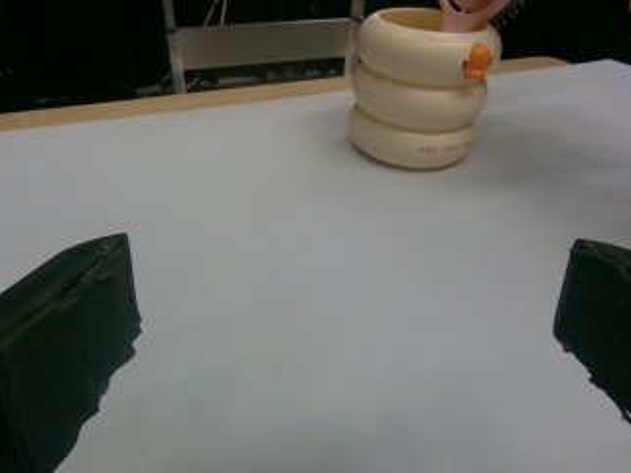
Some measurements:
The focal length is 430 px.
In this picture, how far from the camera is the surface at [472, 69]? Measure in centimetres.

I'd estimate 28 centimetres.

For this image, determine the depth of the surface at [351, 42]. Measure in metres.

I'd estimate 1.86 metres.

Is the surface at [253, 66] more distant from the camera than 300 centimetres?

no

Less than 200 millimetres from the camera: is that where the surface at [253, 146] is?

no

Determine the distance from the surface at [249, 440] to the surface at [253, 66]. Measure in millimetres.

The distance is about 1857 millimetres.

